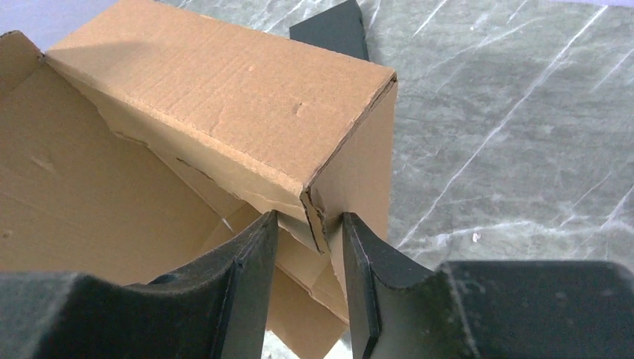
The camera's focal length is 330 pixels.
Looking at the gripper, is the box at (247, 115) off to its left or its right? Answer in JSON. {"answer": "left"}
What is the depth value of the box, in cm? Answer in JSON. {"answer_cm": 12.9}
